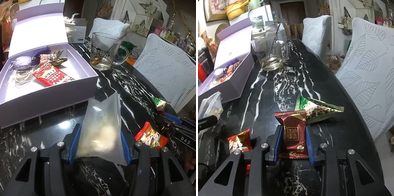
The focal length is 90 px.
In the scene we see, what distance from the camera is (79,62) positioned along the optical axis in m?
0.22

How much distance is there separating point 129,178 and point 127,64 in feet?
1.27

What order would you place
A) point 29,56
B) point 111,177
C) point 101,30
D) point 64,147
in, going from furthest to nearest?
point 101,30, point 29,56, point 111,177, point 64,147

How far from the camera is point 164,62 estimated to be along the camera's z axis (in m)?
0.43

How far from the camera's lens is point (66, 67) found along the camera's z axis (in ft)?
0.85

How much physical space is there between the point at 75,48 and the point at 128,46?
1.78m

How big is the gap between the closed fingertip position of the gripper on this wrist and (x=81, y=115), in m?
0.05

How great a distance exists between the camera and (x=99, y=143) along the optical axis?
0.08m

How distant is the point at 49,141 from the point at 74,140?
0.07 metres

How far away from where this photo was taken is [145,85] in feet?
0.93

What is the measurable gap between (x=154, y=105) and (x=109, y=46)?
203mm

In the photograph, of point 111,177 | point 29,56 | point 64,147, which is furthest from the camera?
point 29,56

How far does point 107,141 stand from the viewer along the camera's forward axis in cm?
8.9

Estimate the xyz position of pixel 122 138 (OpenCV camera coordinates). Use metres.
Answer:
(0.026, 0.042, 0.089)

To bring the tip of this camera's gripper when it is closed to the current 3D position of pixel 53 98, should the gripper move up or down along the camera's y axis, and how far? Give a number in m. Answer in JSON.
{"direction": "up", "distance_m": 0.041}

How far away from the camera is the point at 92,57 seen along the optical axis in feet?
0.85

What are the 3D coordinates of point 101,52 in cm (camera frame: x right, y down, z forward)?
(1.0, -12.6, 23.2)

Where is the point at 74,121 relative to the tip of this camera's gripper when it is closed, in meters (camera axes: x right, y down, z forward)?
(-0.042, 0.000, 0.027)

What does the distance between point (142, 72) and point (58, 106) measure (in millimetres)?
546

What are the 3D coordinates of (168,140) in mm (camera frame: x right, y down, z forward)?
(169, 100, 155)

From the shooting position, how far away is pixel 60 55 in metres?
0.27

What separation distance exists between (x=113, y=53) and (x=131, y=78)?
0.10m

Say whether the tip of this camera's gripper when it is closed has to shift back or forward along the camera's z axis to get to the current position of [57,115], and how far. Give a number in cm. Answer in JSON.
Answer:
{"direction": "forward", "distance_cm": 2.7}

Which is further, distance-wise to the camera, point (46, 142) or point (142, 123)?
point (142, 123)

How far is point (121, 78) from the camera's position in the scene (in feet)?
0.91

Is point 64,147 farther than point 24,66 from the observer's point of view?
No

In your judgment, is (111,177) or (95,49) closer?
(111,177)
